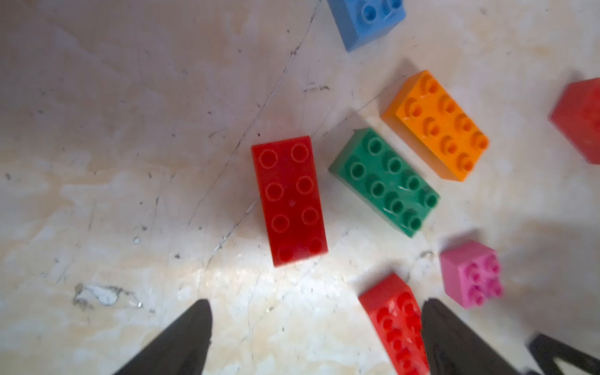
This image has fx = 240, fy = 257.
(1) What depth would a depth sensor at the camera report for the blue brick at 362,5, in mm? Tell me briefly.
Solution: The depth of the blue brick at 362,5 is 119 millimetres.
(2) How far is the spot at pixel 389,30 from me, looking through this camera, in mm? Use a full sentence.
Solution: Measured from the camera, the spot at pixel 389,30 is 137 millimetres away.
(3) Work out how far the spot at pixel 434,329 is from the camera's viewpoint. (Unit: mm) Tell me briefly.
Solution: The spot at pixel 434,329 sits 84 millimetres from the camera.
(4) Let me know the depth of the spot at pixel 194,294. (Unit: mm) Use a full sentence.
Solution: The camera sees the spot at pixel 194,294 at a depth of 146 millimetres.
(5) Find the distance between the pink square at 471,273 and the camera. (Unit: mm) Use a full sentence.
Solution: The camera depth at the pink square at 471,273 is 150 millimetres.
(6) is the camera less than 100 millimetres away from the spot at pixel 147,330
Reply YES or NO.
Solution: NO
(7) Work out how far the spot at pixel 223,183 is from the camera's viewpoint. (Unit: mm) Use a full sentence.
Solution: From the viewpoint of this photo, the spot at pixel 223,183 is 140 millimetres away.
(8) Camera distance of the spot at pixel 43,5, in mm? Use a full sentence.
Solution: The range from the camera to the spot at pixel 43,5 is 116 millimetres.
